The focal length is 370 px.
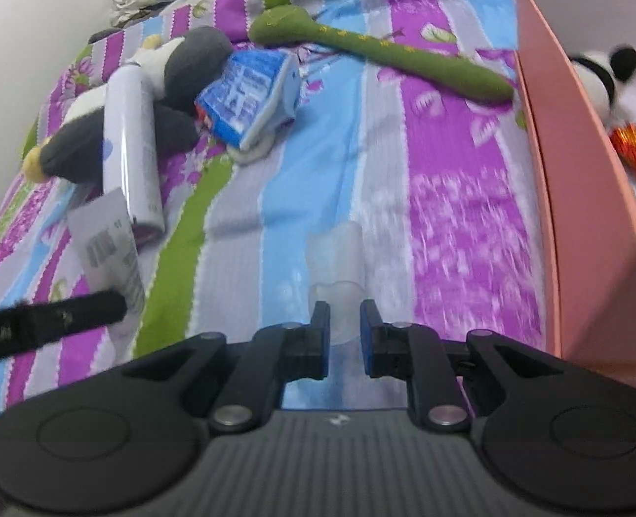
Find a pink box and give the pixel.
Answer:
(582, 192)

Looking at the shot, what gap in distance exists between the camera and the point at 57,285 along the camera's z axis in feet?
1.04

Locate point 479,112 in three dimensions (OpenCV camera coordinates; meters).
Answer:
(0.144, -0.128, 0.286)

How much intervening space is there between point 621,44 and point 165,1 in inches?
67.94

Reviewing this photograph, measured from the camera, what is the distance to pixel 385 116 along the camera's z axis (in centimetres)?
31.4

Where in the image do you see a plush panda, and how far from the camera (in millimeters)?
(602, 69), 200 millimeters

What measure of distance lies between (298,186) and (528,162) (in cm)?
18.1

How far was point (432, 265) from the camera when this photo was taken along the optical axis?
0.22 meters

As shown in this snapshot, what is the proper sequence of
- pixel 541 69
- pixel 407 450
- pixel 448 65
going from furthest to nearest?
pixel 448 65 > pixel 541 69 > pixel 407 450

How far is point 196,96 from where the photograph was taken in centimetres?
40.1

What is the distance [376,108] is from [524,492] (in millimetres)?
335

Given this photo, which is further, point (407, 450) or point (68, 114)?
point (68, 114)

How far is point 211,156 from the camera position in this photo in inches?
14.96

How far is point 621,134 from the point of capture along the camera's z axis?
7.63 inches

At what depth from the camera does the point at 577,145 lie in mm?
114

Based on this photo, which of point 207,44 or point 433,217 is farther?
point 207,44

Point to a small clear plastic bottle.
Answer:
[335, 256]

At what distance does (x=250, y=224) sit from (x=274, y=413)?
232mm

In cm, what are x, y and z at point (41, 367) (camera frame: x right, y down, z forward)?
(-27.0, 11.3, 27.1)

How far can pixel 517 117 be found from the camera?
0.873 ft
